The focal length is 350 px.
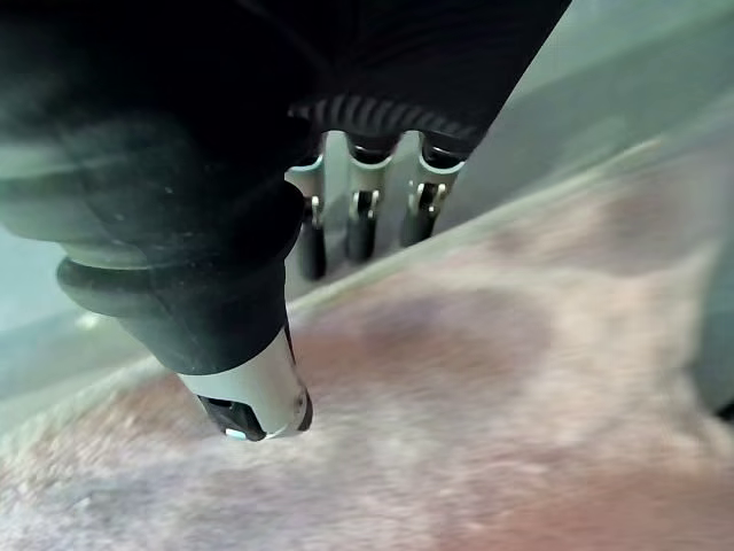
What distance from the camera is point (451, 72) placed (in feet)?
0.203

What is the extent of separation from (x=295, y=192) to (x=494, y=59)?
4.3 centimetres

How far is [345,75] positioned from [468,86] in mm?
27

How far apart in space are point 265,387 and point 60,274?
0.045 meters

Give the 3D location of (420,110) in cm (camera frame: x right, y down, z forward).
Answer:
(1.2, -3.4, 6.8)

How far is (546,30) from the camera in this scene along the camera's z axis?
0.062m

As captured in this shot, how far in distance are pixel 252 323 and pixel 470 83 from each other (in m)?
0.062

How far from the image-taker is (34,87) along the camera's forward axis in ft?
0.099

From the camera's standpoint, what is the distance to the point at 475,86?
67mm

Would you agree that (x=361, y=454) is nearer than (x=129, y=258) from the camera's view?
No

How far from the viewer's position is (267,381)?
82 millimetres

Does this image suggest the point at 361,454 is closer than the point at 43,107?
No

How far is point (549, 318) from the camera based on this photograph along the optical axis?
7.67 inches

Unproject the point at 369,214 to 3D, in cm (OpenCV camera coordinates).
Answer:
(0.5, -3.2, 15.2)

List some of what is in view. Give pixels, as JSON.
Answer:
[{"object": "towel", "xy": [516, 403]}]

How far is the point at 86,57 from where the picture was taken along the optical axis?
0.096 feet

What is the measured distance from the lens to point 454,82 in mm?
64

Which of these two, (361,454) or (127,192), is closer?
(127,192)
